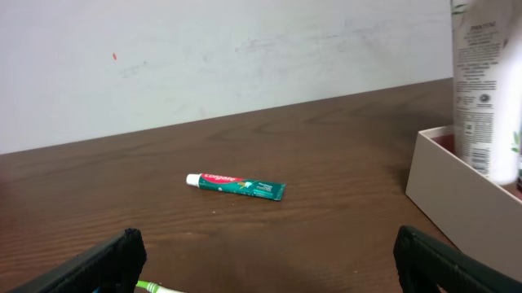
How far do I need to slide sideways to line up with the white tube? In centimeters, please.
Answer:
right 17.6
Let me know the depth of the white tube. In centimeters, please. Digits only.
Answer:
20.7
